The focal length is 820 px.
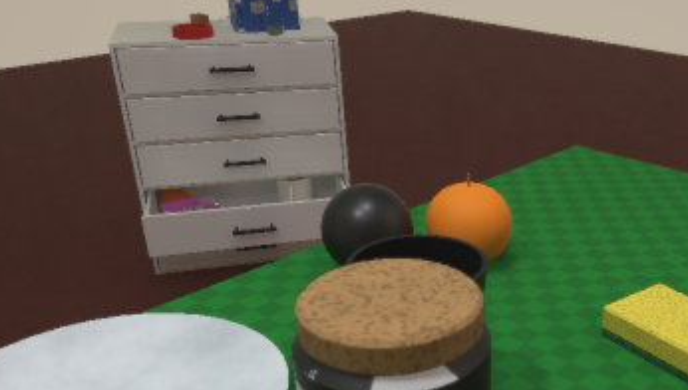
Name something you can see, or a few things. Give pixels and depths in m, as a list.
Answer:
- ball (362, 219): 0.638 m

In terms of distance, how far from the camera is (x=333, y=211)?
2.143 ft

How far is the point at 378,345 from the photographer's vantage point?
11.39 inches

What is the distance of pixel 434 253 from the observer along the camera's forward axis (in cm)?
48.9

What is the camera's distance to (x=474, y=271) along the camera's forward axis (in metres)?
0.469

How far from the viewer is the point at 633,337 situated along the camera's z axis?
527 millimetres
